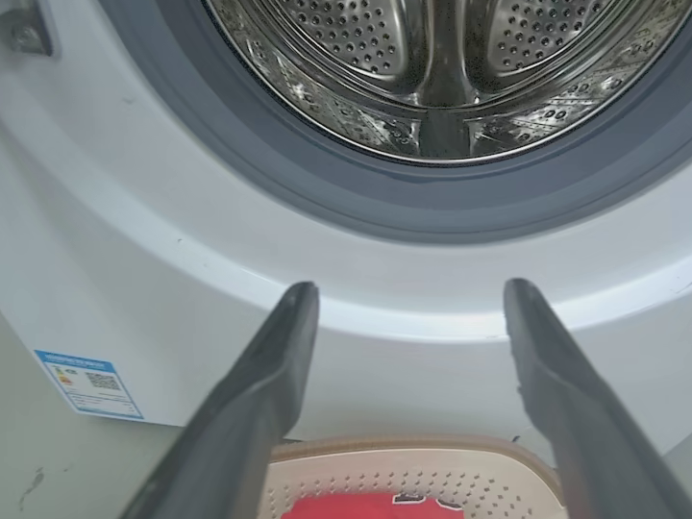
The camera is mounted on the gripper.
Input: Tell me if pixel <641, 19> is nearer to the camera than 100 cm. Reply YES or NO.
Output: YES
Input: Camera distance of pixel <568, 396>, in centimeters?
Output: 7.1 cm
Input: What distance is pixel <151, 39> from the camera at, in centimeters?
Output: 25.3 cm
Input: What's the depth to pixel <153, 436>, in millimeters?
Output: 532 mm
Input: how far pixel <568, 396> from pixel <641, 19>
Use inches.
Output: 23.3 in
